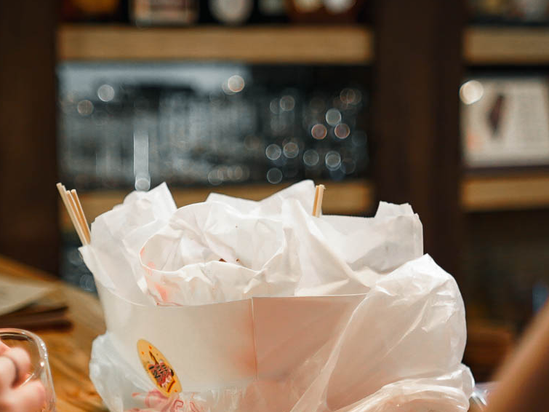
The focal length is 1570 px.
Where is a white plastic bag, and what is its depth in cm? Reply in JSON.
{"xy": [275, 328], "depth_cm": 108.4}
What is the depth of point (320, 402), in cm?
108.6
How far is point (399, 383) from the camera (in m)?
1.097
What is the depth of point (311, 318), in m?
1.087
